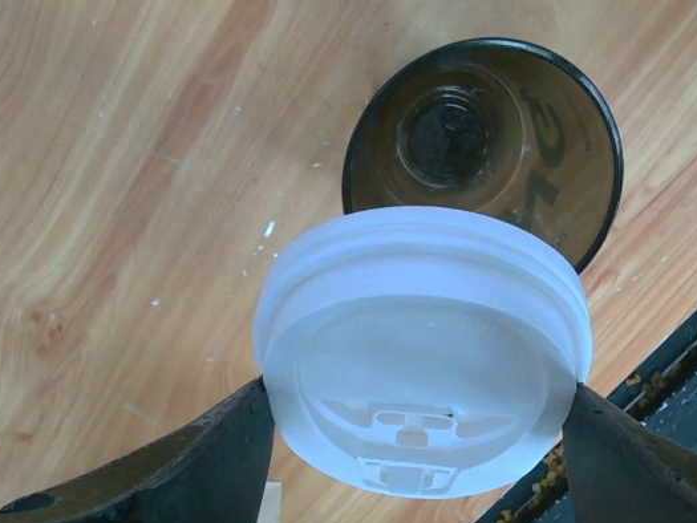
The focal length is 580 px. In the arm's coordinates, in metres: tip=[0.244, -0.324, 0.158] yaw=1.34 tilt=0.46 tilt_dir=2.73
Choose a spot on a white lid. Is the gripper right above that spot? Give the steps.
White lid: at (421, 335)
Where the gripper would land: (420, 391)
Error right in the picture ≈ -0.001 m
Error up in the picture ≈ 0.025 m
Picture right, in the arm's axes = (cos(yaw), sin(yaw)) = (cos(1.34), sin(1.34)) = (0.229, 0.973)
Picture up, in the arm's axes = (-sin(yaw), cos(yaw)) = (-0.973, 0.229)
Move = error right × picture right + error up × picture up = -0.001 × (0.229, 0.973) + 0.025 × (-0.973, 0.229) = (-0.025, 0.005) m
Target = tip + move = (0.244, -0.324) + (-0.025, 0.005) = (0.219, -0.319) m
Length of the move = √((-0.025)² + 0.005²) = 0.025 m
Lined up (within 0.02 m)? 0.025 ≥ 0.02, so no
